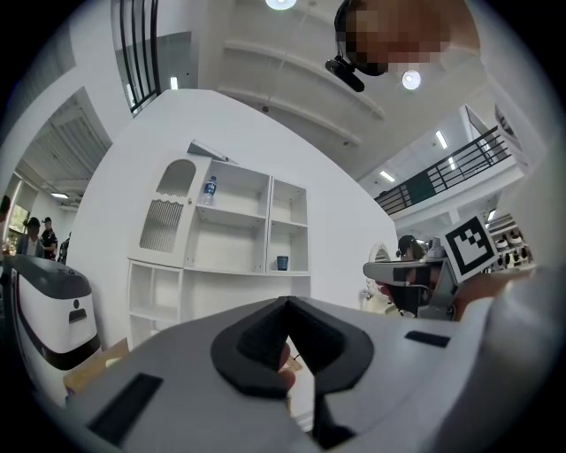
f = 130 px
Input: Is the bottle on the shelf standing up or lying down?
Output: The bottle is standing upright.
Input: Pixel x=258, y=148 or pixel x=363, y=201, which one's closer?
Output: Pixel x=258, y=148 is closer to the camera.
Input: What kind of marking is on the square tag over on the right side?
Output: It has a blocky black-and-white pattern, like a fiducial marker.
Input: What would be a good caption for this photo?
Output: A fisheye view past a black gripper toward a white shelving cabinet in a bright, high-ceilinged hall.
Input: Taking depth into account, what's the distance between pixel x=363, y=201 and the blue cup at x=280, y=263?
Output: About 1.53 metres.
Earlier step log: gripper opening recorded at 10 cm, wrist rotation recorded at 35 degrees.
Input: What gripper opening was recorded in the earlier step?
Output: 10 cm
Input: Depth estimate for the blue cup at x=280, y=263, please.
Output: That's 0.83 metres.
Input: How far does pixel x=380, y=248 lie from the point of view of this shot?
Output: Close to 1.45 metres.
